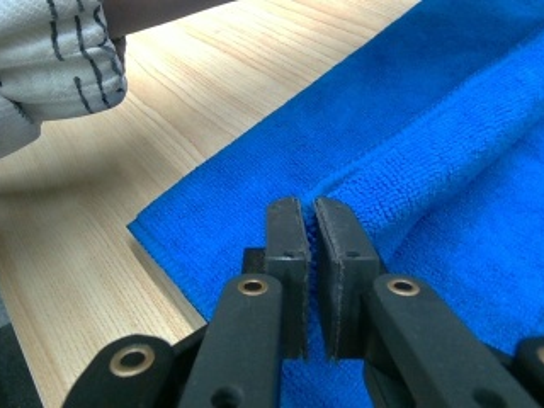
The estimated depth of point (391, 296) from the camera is 6.6 cm.
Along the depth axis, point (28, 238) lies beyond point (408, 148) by 5.4 cm.
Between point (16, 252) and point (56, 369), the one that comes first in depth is point (56, 369).
